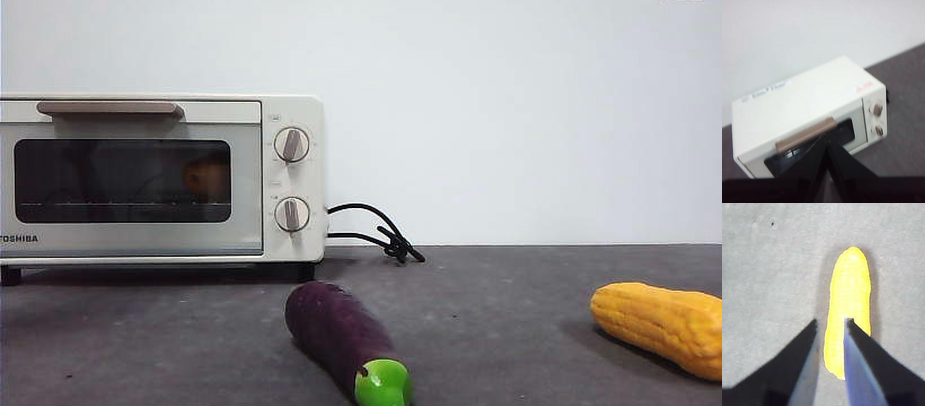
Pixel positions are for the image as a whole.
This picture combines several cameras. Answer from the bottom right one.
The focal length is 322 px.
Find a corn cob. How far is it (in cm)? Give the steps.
Pixel: (847, 308)
Edge pixels: (828, 311), (870, 315)
Span in the image = √((870 − 828)² + (315 − 311)²) = 42 px
True span ≈ 4.0 cm
Depth = focal length × true span / span in the image = 322 × 4.0 / 42 = 30.7 cm
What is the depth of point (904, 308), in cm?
33.9
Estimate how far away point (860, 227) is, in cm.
37.9
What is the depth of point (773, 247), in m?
0.382
